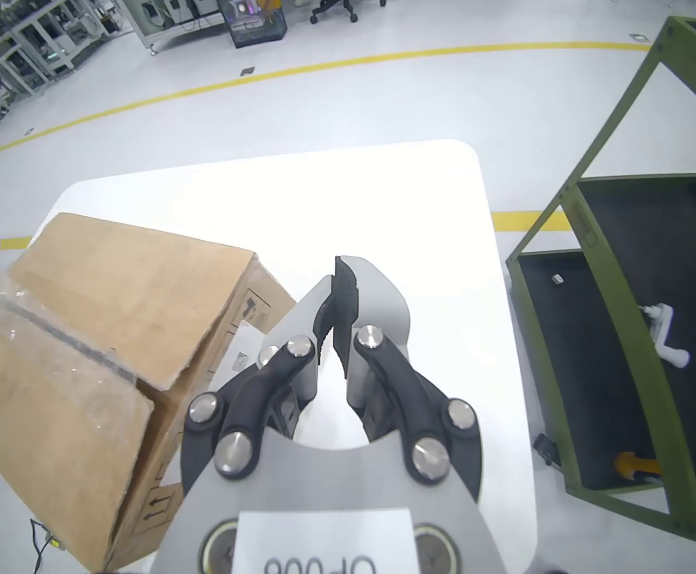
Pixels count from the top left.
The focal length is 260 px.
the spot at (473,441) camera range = 6 centimeters
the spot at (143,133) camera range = 186 centimeters
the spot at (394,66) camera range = 167 centimeters
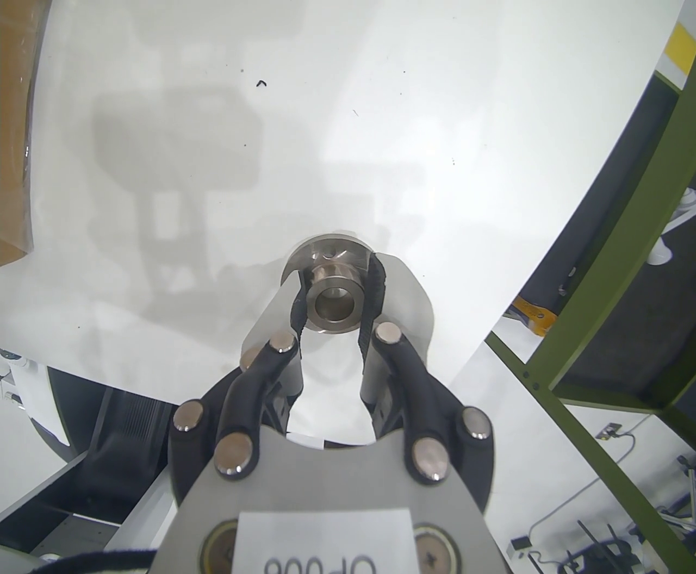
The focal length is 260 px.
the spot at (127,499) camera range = 54 centimeters
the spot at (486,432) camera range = 6 centimeters
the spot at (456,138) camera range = 11 centimeters
